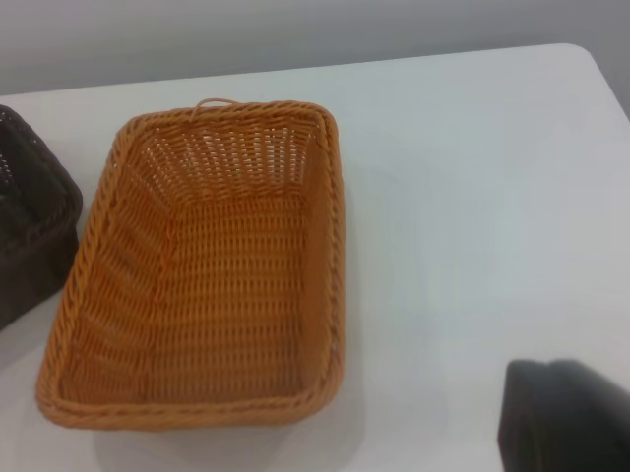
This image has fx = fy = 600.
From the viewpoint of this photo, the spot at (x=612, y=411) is 10.3 centimetres away.
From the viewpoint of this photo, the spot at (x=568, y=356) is 43.8 centimetres away.
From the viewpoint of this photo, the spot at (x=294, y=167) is 54.1 centimetres away.
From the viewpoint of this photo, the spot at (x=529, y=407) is 10.8 centimetres away.
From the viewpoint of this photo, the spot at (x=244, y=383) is 44.0 centimetres away.
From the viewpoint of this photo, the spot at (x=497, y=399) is 42.2 centimetres away.
